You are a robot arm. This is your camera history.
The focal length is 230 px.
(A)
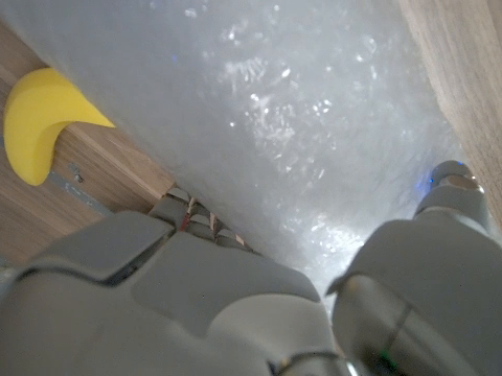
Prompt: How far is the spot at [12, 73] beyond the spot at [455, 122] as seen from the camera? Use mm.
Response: 42

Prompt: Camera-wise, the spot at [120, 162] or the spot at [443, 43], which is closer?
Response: spot at [443, 43]

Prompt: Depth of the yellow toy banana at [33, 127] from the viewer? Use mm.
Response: 194

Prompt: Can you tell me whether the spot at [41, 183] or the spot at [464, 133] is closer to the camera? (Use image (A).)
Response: spot at [464, 133]

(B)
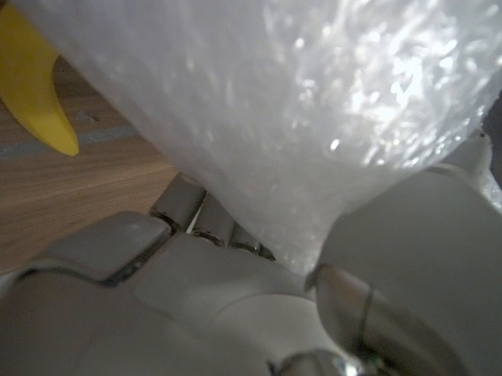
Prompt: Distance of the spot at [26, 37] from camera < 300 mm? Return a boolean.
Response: true

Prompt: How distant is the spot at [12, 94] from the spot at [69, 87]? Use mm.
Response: 50

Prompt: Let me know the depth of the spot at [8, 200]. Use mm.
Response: 309

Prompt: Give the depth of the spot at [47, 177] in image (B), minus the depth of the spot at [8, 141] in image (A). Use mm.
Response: 108

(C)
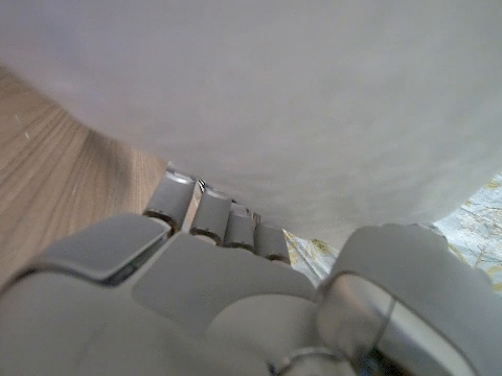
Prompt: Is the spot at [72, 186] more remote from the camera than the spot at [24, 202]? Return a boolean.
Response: true

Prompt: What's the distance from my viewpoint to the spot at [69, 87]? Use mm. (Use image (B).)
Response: 248

